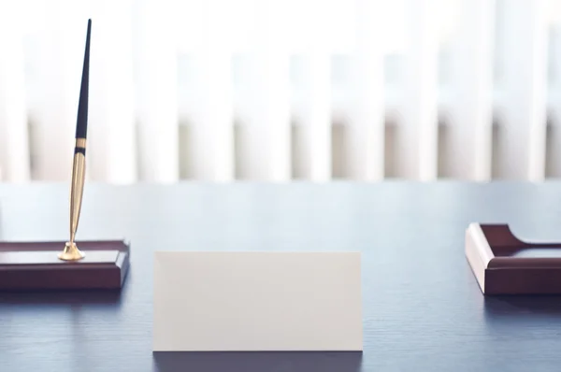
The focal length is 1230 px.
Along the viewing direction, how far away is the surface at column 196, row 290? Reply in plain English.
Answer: The surface at column 196, row 290 lies at roughly 86.0 centimetres from the camera.
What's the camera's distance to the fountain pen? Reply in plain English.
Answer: The fountain pen appears at a camera distance of 98.0 centimetres.
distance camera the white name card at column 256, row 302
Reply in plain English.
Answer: The camera sees the white name card at column 256, row 302 at a depth of 86.0 centimetres.
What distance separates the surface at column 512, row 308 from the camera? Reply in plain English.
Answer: From the viewpoint of this photo, the surface at column 512, row 308 is 94.4 centimetres away.
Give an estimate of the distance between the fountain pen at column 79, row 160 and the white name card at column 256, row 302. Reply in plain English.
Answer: As the crow flies, the fountain pen at column 79, row 160 to the white name card at column 256, row 302 is 21.4 centimetres.
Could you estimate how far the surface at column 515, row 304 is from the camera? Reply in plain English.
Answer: From where the picture was taken, the surface at column 515, row 304 is about 95.5 centimetres away.
